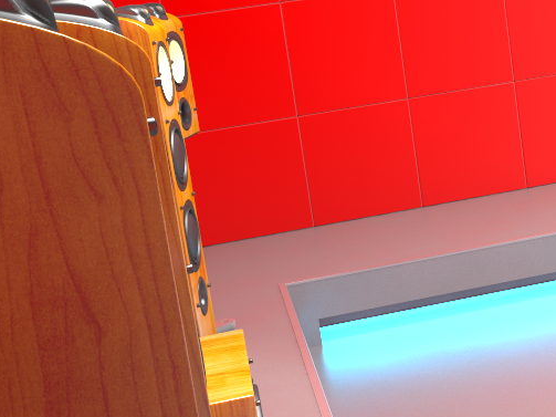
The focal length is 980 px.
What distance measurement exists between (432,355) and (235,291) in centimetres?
75

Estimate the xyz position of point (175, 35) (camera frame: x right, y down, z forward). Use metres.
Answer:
(-0.31, -0.52, 2.98)

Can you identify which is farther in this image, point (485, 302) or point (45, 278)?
point (485, 302)

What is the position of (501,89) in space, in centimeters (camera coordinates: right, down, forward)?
(101, -54, 434)

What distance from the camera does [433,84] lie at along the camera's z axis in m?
4.31

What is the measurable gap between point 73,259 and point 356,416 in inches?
104

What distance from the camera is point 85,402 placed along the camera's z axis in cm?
47

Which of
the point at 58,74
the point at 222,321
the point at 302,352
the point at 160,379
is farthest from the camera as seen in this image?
the point at 222,321

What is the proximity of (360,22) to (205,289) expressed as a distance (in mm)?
1988

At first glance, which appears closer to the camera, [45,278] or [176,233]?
[45,278]

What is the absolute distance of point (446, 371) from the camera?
322 cm

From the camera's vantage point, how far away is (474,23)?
168 inches

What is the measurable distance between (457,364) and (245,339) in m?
0.71

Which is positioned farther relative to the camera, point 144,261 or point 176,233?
point 176,233

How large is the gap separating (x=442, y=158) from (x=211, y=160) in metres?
1.03

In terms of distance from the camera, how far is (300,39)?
422 cm

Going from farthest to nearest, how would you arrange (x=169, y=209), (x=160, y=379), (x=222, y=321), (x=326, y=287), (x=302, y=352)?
1. (x=326, y=287)
2. (x=222, y=321)
3. (x=302, y=352)
4. (x=169, y=209)
5. (x=160, y=379)

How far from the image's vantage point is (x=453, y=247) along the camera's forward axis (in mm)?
3703

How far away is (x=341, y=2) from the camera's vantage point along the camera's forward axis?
420cm

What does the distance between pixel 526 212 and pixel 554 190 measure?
14.7 inches

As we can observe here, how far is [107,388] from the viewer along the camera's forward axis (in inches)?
18.8

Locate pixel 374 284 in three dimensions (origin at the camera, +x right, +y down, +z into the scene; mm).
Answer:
(355, 280, 3628)

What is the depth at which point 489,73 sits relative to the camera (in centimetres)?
432
